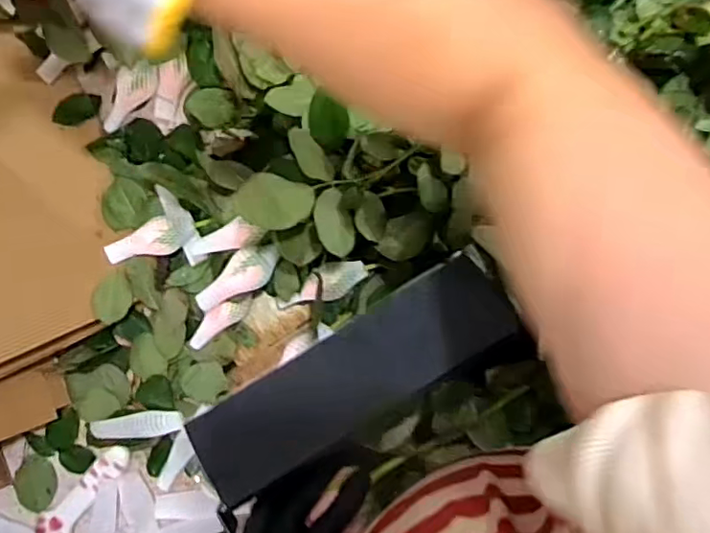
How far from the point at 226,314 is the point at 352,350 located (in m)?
0.18

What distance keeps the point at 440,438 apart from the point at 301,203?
7.72 inches

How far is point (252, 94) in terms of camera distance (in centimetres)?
54.3

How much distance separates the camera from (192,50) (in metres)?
0.52

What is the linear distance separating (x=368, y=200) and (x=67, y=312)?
12.75 inches

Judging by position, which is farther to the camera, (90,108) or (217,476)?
(90,108)

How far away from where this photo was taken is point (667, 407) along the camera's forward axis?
165 millimetres

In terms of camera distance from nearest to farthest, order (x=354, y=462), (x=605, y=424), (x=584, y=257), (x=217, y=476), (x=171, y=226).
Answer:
(x=605, y=424) → (x=584, y=257) → (x=217, y=476) → (x=354, y=462) → (x=171, y=226)

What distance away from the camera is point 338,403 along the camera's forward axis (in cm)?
36.0

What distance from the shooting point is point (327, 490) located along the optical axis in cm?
38.2

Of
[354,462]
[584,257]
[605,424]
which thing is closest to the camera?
[605,424]

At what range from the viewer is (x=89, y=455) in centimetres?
54.0

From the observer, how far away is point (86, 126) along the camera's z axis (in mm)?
549

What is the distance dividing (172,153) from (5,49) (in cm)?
19.0

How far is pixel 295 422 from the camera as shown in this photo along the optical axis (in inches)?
14.12

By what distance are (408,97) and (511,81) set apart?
49mm

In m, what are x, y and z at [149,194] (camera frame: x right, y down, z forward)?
(-0.203, -0.072, 0.546)

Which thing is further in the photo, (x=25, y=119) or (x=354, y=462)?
(x=25, y=119)

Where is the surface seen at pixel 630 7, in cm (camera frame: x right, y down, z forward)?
(26.6, -25.0, 55.2)

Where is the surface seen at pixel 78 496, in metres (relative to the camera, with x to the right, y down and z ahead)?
(-0.261, 0.216, 0.520)

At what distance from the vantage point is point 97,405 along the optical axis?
528mm

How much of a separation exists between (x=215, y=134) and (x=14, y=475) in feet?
1.26
